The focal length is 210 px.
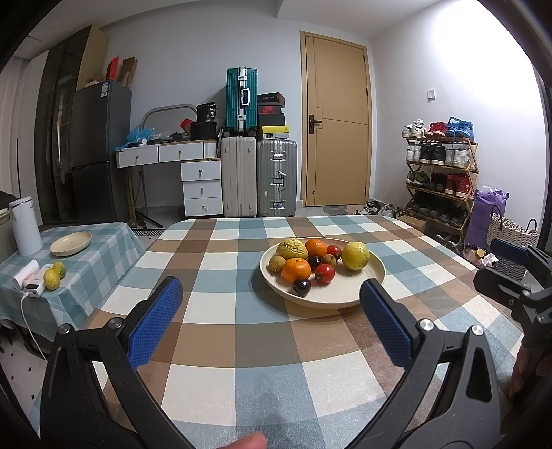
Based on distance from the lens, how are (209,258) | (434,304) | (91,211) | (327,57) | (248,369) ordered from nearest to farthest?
(248,369) → (434,304) → (209,258) → (91,211) → (327,57)

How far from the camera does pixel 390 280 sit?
302 millimetres

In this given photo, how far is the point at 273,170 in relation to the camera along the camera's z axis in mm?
1790

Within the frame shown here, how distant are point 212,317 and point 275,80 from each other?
241.8 centimetres

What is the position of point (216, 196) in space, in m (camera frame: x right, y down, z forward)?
(-0.466, -0.176, 1.790)

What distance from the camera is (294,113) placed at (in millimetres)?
2174

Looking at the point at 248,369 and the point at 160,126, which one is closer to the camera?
the point at 248,369

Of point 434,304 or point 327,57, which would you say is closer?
point 434,304

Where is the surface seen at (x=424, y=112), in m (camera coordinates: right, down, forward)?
(1.555, -1.055, 1.537)

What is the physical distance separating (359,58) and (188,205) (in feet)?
9.139

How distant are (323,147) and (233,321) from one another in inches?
95.13

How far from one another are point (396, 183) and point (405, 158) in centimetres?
32.8

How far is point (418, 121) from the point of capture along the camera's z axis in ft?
4.587

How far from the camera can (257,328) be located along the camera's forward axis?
22.2 centimetres

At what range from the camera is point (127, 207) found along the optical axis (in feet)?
5.952

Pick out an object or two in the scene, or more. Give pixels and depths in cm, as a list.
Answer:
- checked worktop (241, 345): 19.5 cm

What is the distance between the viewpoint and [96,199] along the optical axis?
1.513 meters

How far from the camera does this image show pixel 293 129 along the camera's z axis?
223.0 cm
